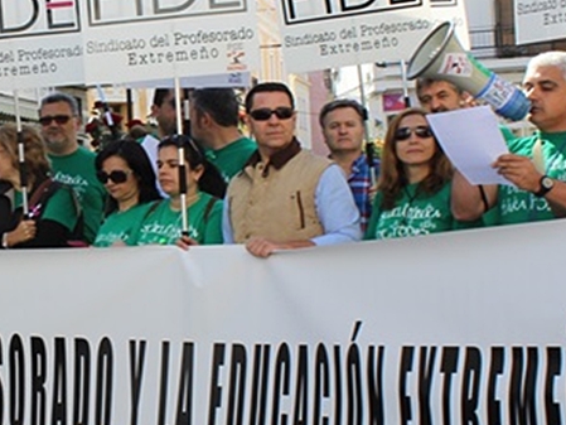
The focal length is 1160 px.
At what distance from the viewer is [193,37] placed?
513cm

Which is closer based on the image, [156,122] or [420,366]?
[420,366]

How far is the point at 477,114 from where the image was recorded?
146 inches

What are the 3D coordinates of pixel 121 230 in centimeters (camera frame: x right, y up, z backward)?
(-72, -8, -512)

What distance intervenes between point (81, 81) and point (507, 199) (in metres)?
2.65

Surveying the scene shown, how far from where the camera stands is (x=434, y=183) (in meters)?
4.48

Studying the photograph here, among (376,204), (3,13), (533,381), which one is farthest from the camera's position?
(3,13)

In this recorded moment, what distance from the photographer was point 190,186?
5.00 metres

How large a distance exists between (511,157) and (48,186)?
2698mm

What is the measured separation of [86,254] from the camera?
461 centimetres

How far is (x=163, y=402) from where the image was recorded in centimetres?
445

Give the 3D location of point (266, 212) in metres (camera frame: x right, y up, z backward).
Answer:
(-0.07, 0.00, -4.71)

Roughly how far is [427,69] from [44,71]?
2.37 metres

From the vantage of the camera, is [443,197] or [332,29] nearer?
[443,197]

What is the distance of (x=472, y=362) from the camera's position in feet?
12.7

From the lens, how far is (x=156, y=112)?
735 cm

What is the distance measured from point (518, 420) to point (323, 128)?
277cm

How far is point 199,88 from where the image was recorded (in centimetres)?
620

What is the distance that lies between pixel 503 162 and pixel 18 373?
2.23m

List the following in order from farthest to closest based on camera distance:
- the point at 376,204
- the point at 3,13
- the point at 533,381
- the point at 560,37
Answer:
the point at 560,37
the point at 3,13
the point at 376,204
the point at 533,381

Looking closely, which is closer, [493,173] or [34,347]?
[493,173]

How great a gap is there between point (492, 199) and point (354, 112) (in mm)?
1915

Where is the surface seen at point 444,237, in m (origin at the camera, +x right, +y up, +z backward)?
(0.53, -0.08, -3.91)
